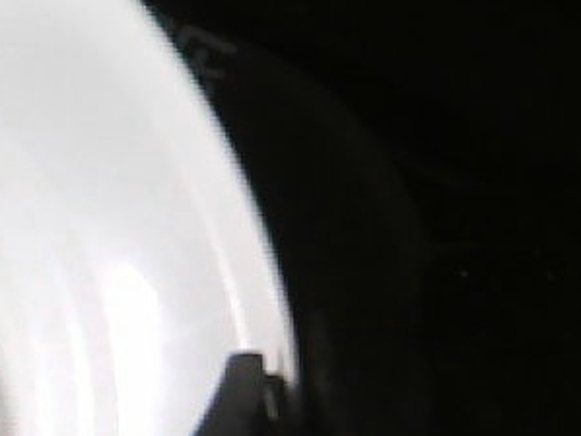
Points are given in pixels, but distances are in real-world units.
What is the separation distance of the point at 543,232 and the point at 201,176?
0.286 feet

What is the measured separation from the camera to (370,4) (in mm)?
194

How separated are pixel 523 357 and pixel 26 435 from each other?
9.7 cm

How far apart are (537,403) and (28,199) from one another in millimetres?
107

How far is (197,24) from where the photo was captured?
200mm

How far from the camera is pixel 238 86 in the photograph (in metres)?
0.198

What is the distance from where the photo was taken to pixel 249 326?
12.5cm

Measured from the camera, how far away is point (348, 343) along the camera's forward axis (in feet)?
0.640

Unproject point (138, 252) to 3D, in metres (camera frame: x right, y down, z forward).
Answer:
(-0.022, 0.005, 0.136)

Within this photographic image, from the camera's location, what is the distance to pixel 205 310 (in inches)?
5.14

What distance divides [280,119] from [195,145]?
6.8cm

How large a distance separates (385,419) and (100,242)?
6.0 cm

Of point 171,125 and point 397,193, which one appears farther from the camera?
point 397,193

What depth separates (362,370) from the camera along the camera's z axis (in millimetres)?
195

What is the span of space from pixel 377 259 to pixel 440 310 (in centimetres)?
1.6

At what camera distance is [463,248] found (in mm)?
193

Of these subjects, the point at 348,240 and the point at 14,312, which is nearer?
the point at 14,312

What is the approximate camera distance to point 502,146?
19.1 cm

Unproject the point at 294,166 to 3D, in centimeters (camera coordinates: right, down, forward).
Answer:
(0.1, -1.1, 19.6)

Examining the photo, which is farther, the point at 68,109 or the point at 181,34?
the point at 181,34

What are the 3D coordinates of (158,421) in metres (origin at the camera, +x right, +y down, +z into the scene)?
(-0.018, 0.028, 0.135)
